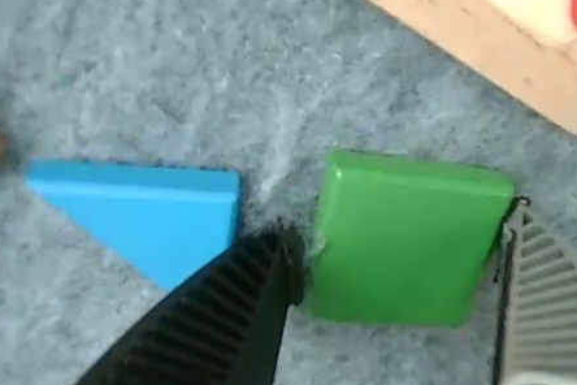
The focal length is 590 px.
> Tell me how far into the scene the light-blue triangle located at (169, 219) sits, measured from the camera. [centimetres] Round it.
approx. 10 centimetres
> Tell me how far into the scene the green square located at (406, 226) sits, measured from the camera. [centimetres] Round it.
approx. 11 centimetres
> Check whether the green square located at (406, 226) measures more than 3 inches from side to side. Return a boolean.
false
